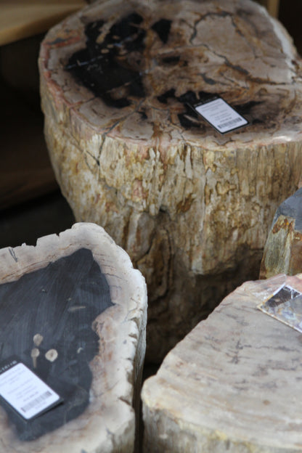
### How far away does the white price tag at x=221, y=115 sit from the point where this was shot?
1.23 m

